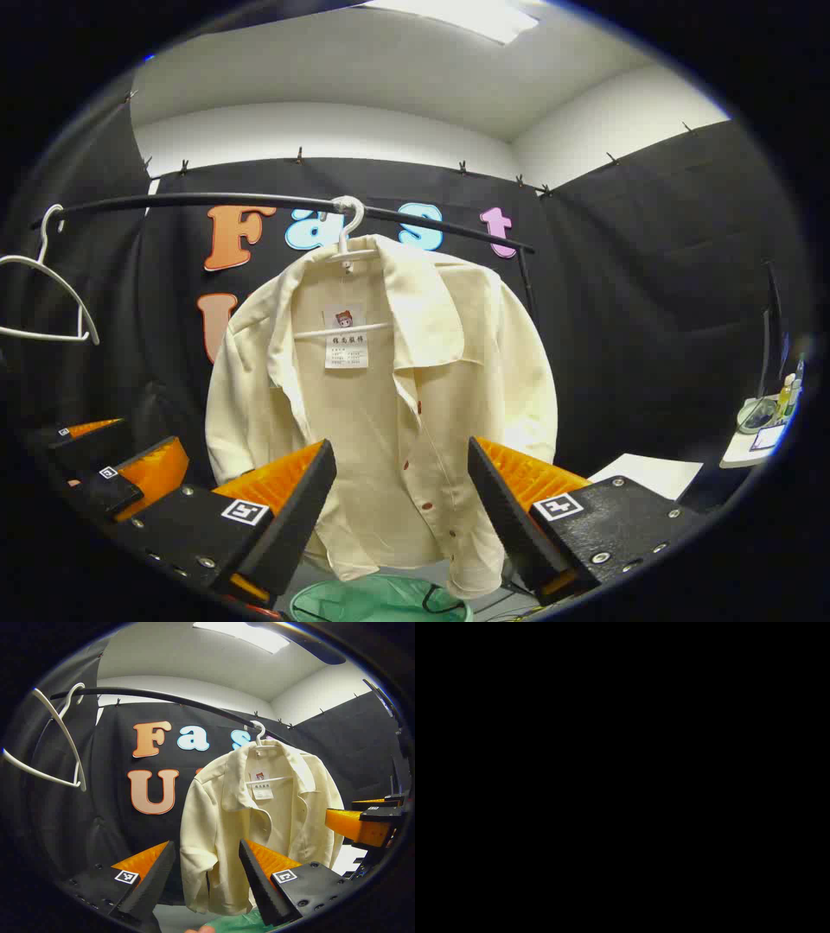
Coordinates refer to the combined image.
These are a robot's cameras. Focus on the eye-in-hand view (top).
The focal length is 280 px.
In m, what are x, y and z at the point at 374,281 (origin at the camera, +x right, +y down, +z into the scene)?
(-0.053, -0.044, 0.355)

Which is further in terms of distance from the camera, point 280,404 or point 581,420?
point 581,420

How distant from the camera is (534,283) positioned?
4.077 ft

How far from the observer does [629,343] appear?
0.961 m

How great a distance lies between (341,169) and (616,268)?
137.7 centimetres

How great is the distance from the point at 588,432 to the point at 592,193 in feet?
4.559

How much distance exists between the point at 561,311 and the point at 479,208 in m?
0.709

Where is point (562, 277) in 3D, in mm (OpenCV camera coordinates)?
(790, -209, 1322)

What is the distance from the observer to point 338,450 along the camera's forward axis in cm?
32.6

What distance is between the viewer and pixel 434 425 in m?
0.307

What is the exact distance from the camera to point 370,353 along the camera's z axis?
0.343 metres

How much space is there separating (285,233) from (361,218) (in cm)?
74.8

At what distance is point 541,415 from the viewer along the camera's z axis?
26.7cm

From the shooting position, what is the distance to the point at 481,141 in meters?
1.912

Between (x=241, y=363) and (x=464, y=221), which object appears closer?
(x=241, y=363)

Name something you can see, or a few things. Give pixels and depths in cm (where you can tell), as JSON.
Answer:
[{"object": "green hamper", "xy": [377, 599]}, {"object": "cream shirt", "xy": [381, 405], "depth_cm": 33.7}, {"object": "white hanger", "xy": [350, 227]}, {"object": "black rail", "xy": [187, 200], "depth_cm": 24.1}]

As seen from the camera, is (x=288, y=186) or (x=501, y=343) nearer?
(x=501, y=343)

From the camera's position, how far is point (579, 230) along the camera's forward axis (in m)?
1.235
